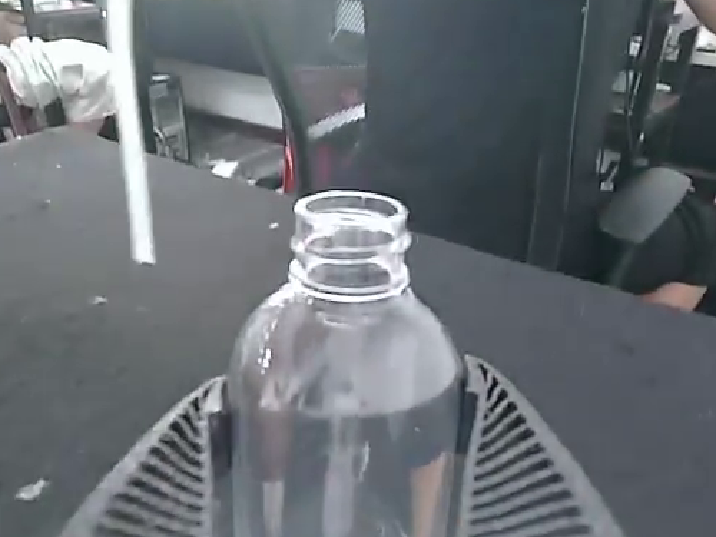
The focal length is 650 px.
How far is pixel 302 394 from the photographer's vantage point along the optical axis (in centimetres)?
11.1

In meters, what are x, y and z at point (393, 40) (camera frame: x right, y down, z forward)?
(0.039, -0.255, 0.731)

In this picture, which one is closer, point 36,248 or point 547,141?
point 36,248

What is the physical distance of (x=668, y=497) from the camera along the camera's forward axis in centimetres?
27.8

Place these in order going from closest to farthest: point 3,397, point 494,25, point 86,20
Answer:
point 3,397
point 494,25
point 86,20

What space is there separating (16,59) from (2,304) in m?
1.496

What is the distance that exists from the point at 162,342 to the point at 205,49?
6.389 ft

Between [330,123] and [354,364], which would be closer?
[354,364]

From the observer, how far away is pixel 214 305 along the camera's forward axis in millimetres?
408

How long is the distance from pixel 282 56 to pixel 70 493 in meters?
0.628

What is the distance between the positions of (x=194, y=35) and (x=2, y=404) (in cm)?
198.1

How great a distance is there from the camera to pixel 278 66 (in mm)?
811

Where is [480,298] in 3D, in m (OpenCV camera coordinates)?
(0.078, 0.019, 0.410)

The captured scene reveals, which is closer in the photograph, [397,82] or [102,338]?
[102,338]

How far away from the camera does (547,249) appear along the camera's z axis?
767 millimetres

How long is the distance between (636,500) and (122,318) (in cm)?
29.5

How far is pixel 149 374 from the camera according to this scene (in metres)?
0.353

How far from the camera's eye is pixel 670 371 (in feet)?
1.136

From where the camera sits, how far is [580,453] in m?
0.299

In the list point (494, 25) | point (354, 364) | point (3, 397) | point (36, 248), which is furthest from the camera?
point (494, 25)

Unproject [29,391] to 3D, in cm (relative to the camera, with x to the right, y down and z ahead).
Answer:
(-17.0, 6.4, 34.2)

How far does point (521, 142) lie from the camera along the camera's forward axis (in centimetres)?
72.3

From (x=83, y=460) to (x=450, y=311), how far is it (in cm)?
21.6
